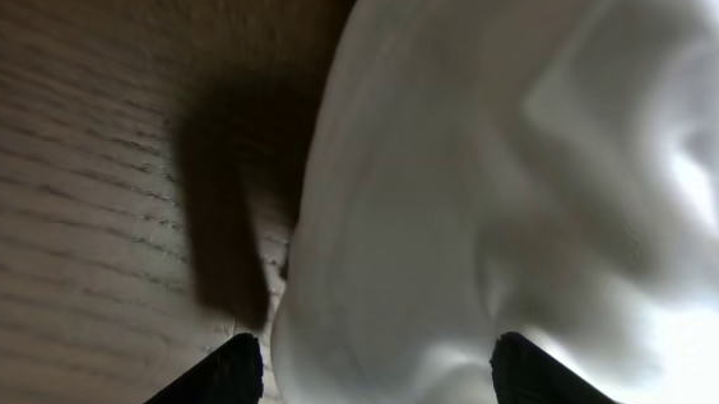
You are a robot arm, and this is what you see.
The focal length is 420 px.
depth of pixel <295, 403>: 11 cm.
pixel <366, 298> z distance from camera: 10 cm.
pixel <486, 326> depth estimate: 10 cm.
